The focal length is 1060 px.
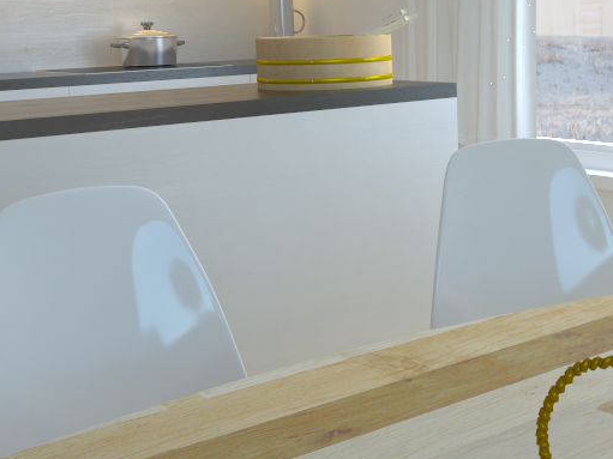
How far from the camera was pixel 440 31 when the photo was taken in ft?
14.0

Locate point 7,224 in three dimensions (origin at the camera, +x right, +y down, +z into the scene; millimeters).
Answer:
(-408, -9, 1512)

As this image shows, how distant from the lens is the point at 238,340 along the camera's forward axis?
258 cm

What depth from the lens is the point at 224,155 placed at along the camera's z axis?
2.49 metres

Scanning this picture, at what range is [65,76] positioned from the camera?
4125mm

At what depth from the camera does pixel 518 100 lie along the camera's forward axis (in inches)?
156

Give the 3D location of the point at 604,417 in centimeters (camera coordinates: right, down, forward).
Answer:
(30, 19, 106)

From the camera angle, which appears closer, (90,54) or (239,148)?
(239,148)

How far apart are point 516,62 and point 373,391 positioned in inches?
117

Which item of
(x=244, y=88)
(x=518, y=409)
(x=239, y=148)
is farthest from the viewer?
(x=244, y=88)

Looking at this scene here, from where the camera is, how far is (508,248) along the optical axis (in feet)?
6.37

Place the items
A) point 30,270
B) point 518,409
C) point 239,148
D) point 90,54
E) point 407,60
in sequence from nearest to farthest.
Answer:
point 518,409 → point 30,270 → point 239,148 → point 407,60 → point 90,54

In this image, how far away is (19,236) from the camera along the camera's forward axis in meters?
1.52

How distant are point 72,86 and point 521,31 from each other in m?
1.73

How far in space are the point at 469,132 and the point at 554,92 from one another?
37 cm

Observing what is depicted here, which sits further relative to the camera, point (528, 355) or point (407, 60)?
point (407, 60)

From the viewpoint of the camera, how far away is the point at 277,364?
8.72 feet

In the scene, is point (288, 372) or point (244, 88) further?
point (244, 88)

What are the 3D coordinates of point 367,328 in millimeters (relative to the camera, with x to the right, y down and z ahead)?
(162, 259, 2801)

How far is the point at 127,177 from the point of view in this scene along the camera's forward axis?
2.36m

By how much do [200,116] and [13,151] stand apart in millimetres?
429

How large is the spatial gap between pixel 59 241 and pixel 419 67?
3.08 meters

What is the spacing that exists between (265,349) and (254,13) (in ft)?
9.60
